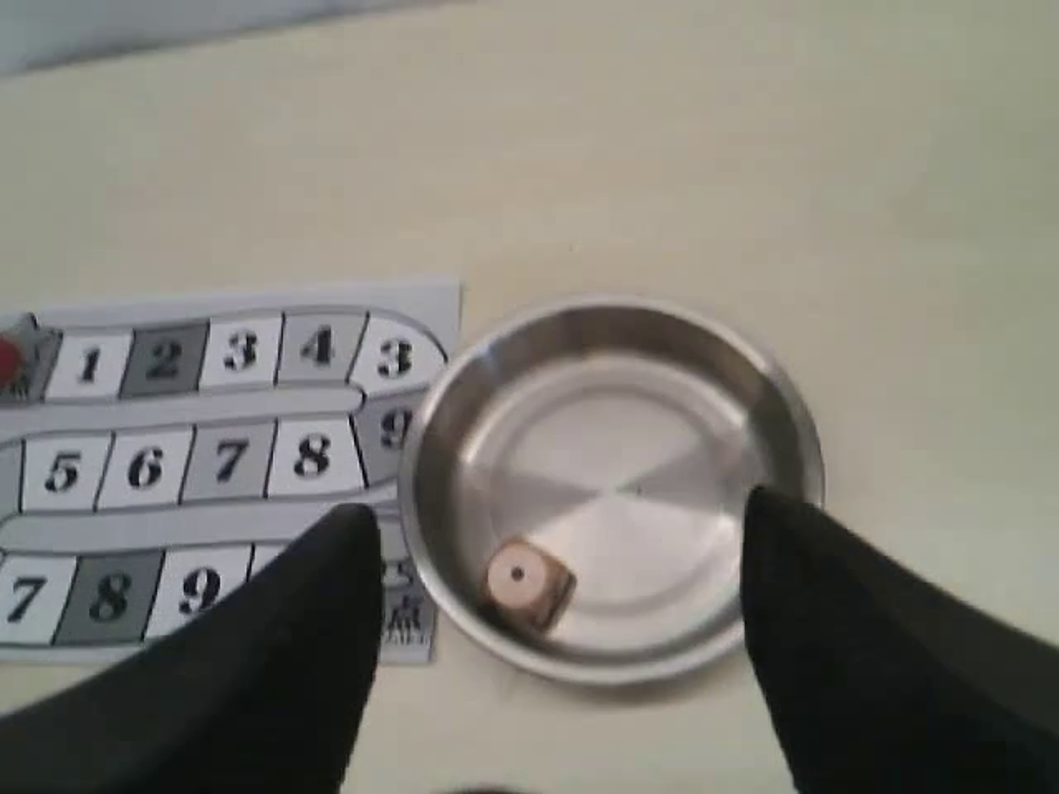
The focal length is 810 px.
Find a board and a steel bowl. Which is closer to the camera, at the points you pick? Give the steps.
Board: pixel (182, 434), depth ≈ 43.9 cm
Steel bowl: pixel (604, 430), depth ≈ 39.9 cm
Depths: 39.9 < 43.9
Answer: steel bowl
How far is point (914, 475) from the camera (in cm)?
36.6
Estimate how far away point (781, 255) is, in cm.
43.3
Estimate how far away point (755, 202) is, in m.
0.452
